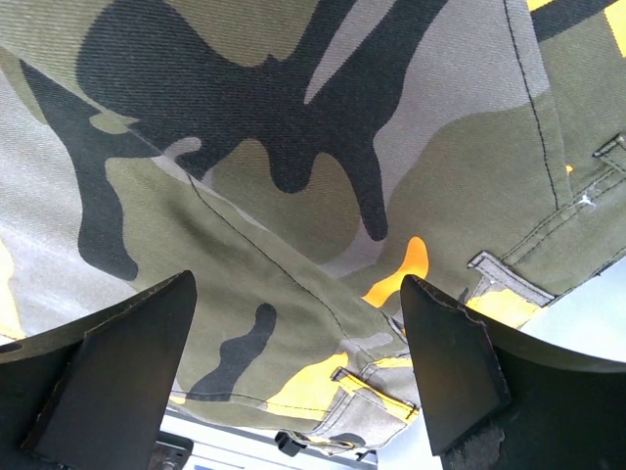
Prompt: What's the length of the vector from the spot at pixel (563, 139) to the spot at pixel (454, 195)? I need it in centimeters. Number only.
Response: 4.9

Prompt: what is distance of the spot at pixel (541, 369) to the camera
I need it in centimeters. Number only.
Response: 6.1

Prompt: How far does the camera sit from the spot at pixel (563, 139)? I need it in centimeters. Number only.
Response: 16.0

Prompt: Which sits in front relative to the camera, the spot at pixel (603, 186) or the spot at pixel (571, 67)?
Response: spot at pixel (571, 67)

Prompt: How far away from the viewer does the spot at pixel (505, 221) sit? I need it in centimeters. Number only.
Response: 18.6

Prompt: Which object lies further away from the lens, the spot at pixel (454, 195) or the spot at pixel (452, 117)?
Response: spot at pixel (454, 195)

